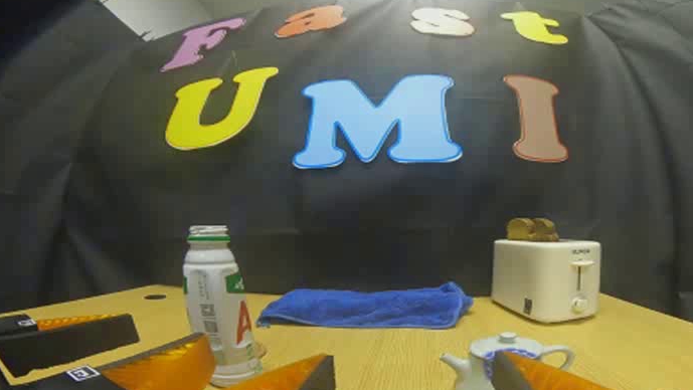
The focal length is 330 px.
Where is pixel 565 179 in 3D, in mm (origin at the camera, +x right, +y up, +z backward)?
(511, 62, -628)

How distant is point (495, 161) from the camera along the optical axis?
0.657m

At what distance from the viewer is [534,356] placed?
0.598ft

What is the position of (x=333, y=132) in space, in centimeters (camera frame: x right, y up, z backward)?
(-3.3, 16.7, -73.5)

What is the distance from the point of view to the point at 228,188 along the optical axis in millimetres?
759

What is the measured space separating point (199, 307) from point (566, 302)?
489 mm

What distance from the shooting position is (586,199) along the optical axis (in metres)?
0.611

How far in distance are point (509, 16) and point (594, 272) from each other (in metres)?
0.918

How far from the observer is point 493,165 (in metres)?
0.656

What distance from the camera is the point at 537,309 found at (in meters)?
0.403

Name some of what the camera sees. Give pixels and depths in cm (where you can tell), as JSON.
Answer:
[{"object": "folded blue cloth", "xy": [366, 306], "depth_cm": 49.8}, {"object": "small round ceramic teapot", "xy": [485, 373]}, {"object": "boxy white toaster", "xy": [547, 278], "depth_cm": 39.6}]

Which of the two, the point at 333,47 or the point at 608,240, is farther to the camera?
the point at 333,47

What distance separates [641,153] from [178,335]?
103.0 cm

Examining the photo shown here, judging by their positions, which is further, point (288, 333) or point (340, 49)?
point (340, 49)

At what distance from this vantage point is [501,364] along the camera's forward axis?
0.113 meters

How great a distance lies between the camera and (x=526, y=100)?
2.215ft

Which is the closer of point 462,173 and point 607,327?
point 607,327

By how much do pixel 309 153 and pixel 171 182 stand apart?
1.302ft
